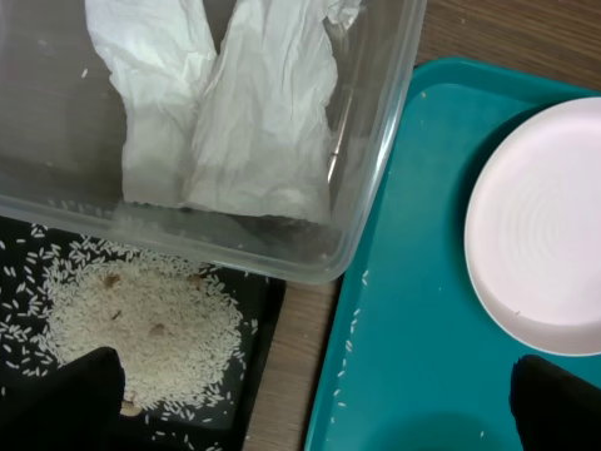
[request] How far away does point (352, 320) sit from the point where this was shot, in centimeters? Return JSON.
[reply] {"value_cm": 30.4}
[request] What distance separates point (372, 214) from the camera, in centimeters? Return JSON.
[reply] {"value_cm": 29.1}
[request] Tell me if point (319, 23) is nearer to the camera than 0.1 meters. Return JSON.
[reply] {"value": false}
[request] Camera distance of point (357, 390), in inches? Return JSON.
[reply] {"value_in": 12.3}
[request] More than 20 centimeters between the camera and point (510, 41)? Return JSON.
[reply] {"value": true}
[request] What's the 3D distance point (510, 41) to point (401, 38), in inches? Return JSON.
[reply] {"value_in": 5.8}
